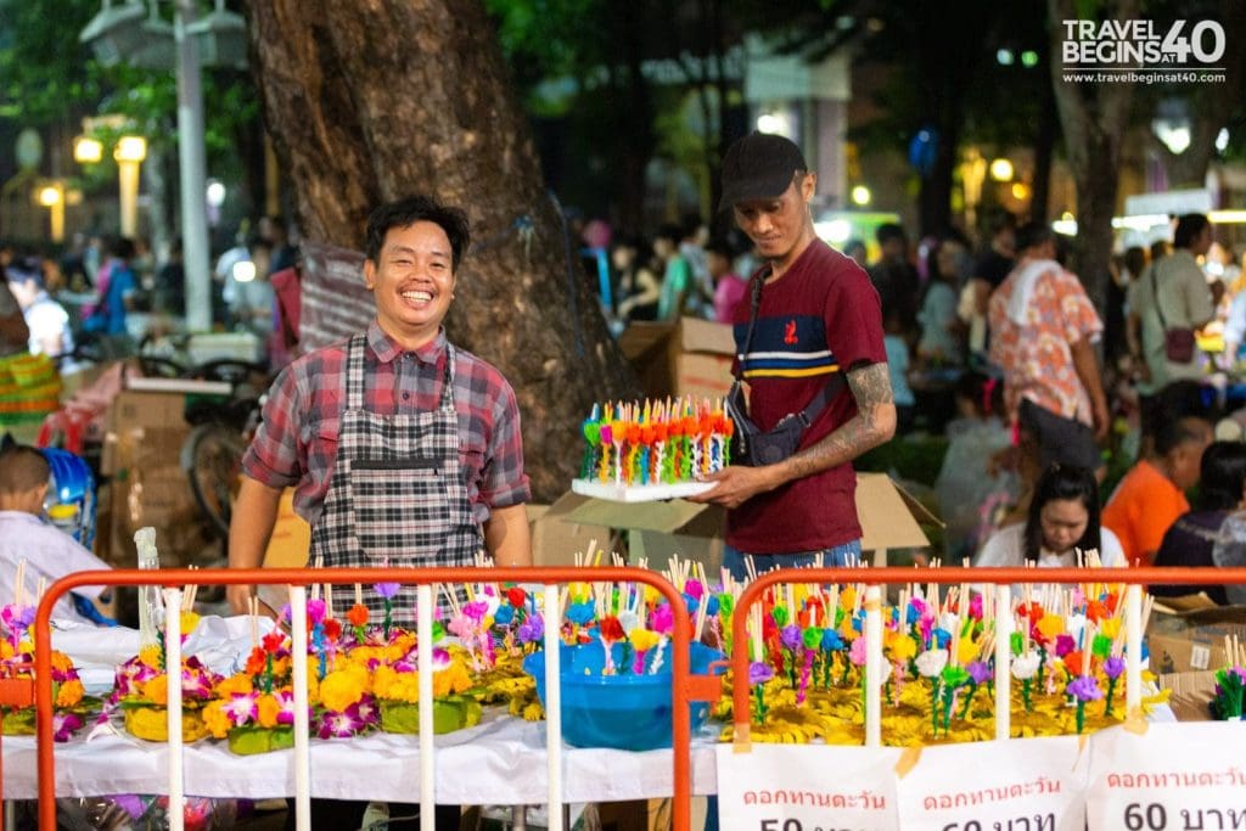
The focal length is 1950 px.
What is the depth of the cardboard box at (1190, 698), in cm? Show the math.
Endpoints: (1159, 682), (1215, 682)
True span ≈ 14.1 cm
Span in the image = 1215 − 1159 = 56 px
Distance = focal length × true span ÷ span in the image = 1950 × 14.1 ÷ 56 = 491.0 cm
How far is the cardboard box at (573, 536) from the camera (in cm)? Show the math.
Endpoints: (531, 535), (613, 535)
True span ≈ 31.1 cm
Span in the image = 613 − 531 = 82 px
Distance = focal length × true span ÷ span in the image = 1950 × 31.1 ÷ 82 = 739.6 cm
